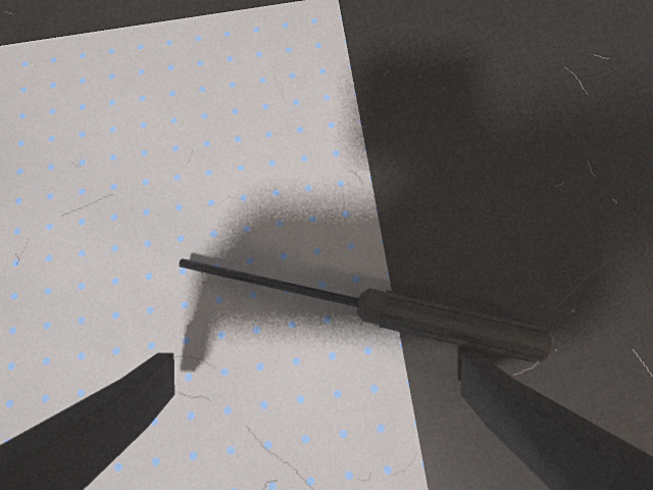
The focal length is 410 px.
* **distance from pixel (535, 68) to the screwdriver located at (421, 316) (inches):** 5
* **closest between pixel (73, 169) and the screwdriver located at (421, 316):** screwdriver located at (421, 316)
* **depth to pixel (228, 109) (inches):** 8
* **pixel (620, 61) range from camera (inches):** 8
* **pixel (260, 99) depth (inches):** 8
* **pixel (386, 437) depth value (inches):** 6
